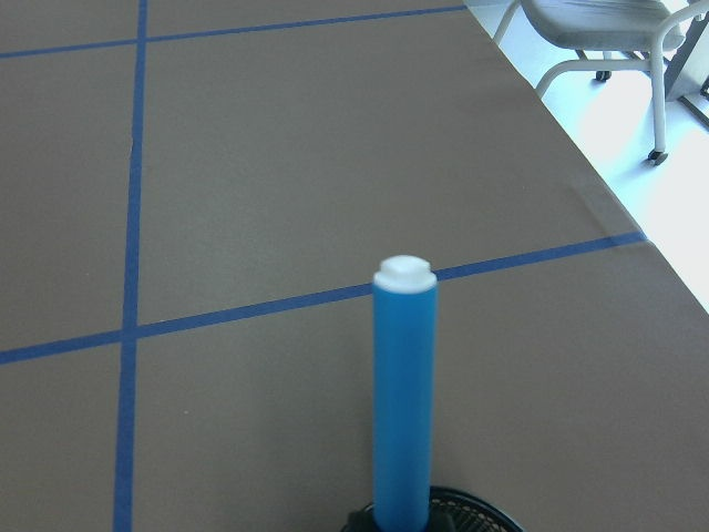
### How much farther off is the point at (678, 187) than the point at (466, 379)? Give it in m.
approx. 1.353 m

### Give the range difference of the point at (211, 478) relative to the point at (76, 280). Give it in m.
approx. -0.084 m

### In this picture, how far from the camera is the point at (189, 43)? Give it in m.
approx. 0.587 m

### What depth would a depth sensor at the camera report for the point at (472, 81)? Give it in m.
approx. 0.552 m

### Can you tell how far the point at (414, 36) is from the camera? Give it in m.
approx. 0.607 m

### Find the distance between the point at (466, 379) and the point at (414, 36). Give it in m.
approx. 0.440 m

